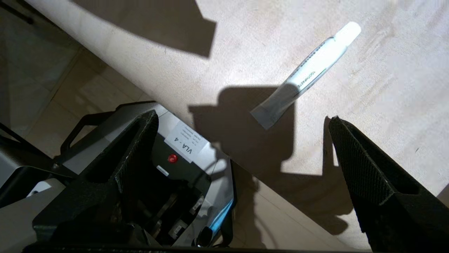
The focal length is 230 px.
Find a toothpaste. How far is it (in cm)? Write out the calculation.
Location: (329, 51)
Opposite edges: (258, 121), (358, 24)
Span in pixels = √((358 − 258)² + (121 − 24)²) = 139 px
True span ≈ 7.5 cm
Distance = focal length × true span ÷ span in pixels = 230 × 7.5 ÷ 139 = 12.4 cm
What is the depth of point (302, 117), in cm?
13.5
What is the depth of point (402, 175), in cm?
7.7
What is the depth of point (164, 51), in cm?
13.9
